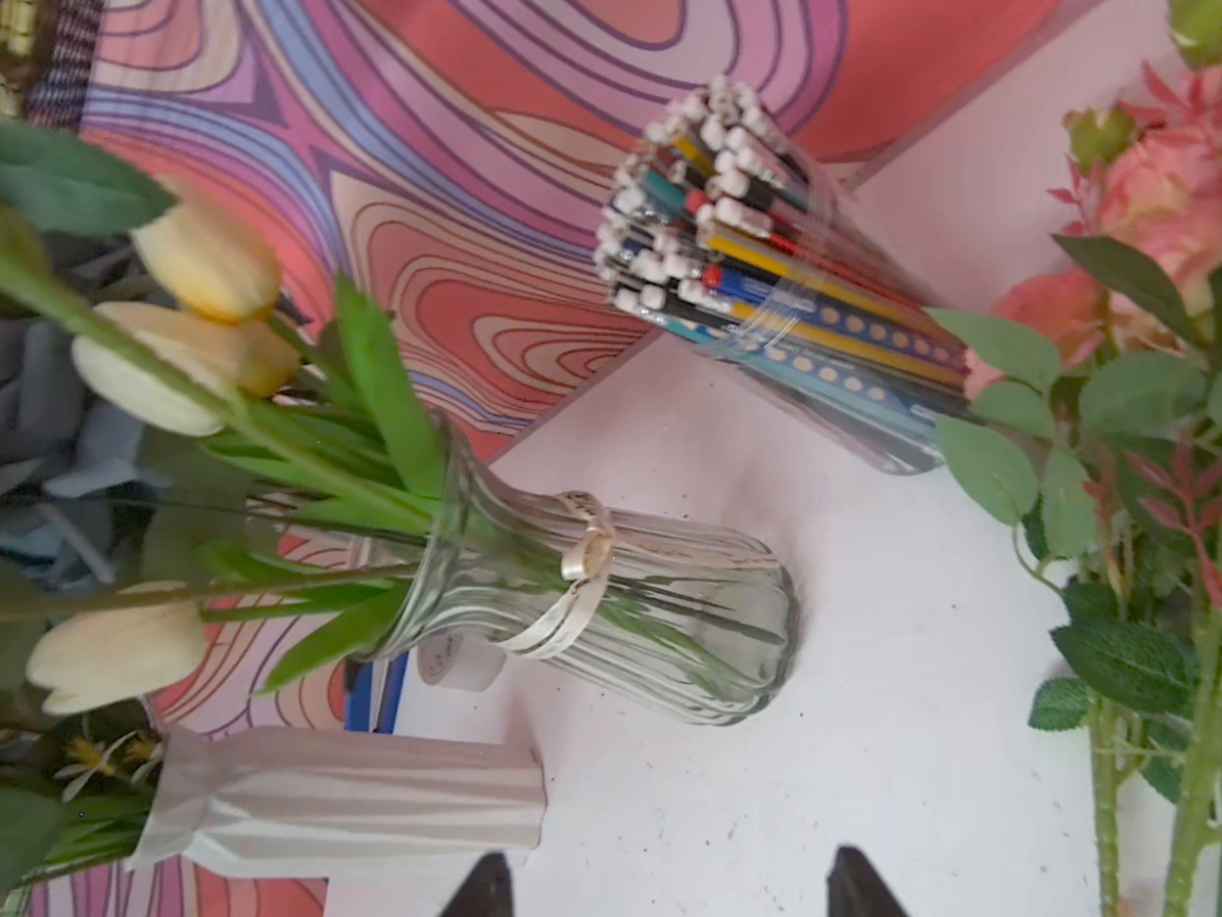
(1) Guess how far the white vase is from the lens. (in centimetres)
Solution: 40.1 cm.
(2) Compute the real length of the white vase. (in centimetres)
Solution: 23.6 cm.
